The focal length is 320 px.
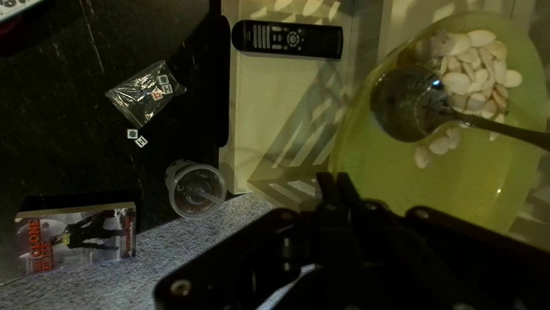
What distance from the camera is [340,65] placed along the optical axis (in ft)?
2.257

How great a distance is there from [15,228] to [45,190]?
2.79 inches

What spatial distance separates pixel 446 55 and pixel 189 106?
0.518m

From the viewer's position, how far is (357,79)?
695 mm

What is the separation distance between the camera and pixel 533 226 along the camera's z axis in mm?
403

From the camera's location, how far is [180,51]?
0.597 m

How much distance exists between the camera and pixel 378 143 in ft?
0.636

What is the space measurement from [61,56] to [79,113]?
0.092 metres

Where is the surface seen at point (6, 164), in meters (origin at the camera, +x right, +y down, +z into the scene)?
(-0.431, 0.011, 0.501)

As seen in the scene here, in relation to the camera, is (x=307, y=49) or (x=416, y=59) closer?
(x=416, y=59)

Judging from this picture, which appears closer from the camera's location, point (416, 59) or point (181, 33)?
point (416, 59)

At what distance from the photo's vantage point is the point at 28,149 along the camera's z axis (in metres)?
0.512

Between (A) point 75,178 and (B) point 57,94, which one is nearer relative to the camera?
(B) point 57,94

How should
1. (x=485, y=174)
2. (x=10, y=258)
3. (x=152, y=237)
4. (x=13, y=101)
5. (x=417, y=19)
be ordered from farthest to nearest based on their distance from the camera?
(x=152, y=237)
(x=10, y=258)
(x=13, y=101)
(x=417, y=19)
(x=485, y=174)

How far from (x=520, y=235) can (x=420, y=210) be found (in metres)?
0.403

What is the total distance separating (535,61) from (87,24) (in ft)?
1.935

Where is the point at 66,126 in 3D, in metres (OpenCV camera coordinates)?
(-0.356, -0.052, 0.531)

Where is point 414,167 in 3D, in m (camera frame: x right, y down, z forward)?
(0.092, 0.007, 0.213)

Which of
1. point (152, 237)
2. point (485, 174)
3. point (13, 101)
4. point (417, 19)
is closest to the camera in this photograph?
point (485, 174)

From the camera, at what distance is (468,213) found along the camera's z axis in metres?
0.239

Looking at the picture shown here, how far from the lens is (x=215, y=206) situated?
0.538 meters

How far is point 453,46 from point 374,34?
513 mm

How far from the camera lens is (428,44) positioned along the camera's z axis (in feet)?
0.608
